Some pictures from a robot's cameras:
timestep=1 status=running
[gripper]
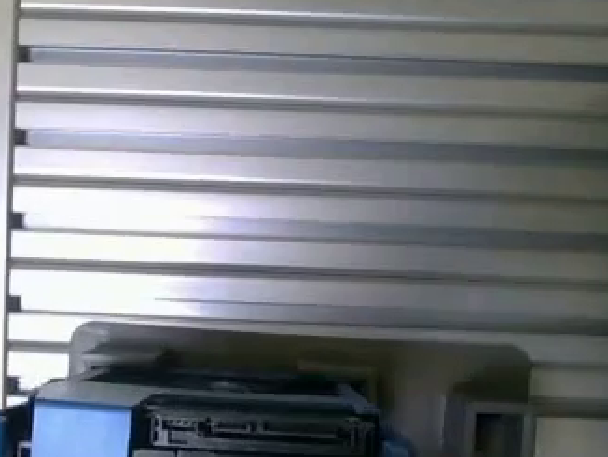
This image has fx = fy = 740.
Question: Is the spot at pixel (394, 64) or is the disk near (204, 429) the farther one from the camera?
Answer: the spot at pixel (394, 64)

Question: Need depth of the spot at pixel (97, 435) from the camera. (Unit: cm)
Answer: 18.8 centimeters

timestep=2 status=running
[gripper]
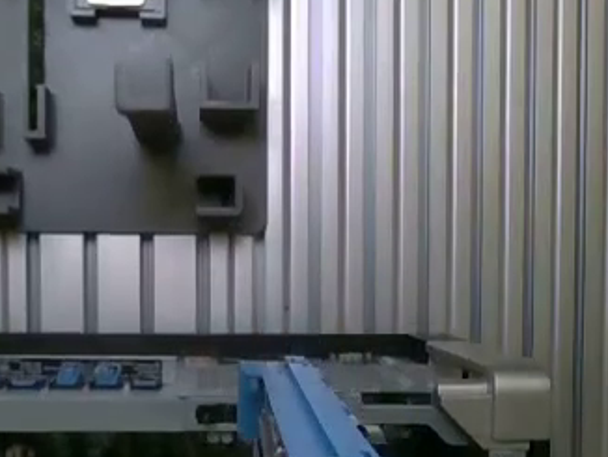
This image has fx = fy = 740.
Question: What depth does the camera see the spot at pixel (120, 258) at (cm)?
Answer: 50.6 centimeters

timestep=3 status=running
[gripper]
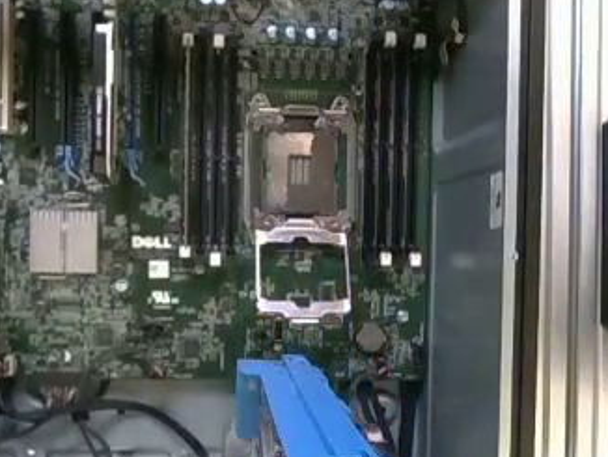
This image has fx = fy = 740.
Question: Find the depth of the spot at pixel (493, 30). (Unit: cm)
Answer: 41.4 centimeters

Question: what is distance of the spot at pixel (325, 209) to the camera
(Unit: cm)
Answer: 51.3 centimeters

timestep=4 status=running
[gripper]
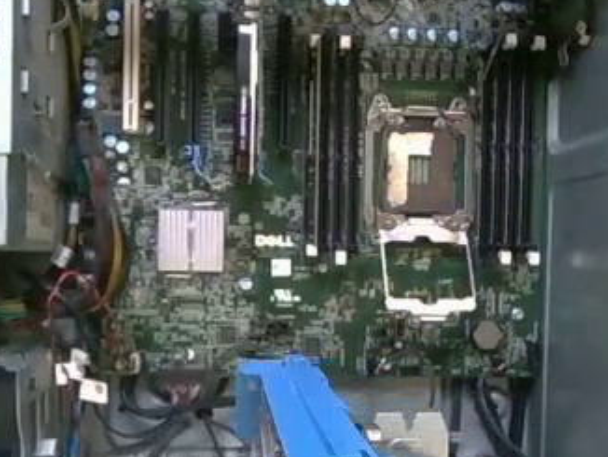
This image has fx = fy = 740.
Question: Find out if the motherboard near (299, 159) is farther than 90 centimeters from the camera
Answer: nope

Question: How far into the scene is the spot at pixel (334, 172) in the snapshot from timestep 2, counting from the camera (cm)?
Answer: 53.6 centimeters

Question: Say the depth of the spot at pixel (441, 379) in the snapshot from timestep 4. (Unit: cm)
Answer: 53.4 centimeters

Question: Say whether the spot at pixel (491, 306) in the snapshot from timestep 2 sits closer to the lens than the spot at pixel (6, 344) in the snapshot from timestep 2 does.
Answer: nope

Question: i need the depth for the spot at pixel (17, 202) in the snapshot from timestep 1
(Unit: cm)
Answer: 35.0 centimeters

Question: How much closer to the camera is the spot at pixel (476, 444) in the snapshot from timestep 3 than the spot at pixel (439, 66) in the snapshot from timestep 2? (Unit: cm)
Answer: 14.8 centimeters

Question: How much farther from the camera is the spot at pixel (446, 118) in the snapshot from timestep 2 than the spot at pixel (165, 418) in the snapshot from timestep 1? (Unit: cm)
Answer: 35.9 centimeters

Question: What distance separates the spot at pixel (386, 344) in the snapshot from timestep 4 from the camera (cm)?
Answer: 51.6 centimeters

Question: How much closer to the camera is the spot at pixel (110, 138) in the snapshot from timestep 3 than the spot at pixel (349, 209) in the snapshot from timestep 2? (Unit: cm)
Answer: 10.9 centimeters

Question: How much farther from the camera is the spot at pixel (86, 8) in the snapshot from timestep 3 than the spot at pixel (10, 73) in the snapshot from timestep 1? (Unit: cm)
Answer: 14.4 centimeters

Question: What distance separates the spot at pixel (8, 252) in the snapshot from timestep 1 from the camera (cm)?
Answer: 34.9 centimeters

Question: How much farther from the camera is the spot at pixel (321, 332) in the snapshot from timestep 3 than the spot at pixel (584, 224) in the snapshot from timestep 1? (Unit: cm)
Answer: 15.2 centimeters

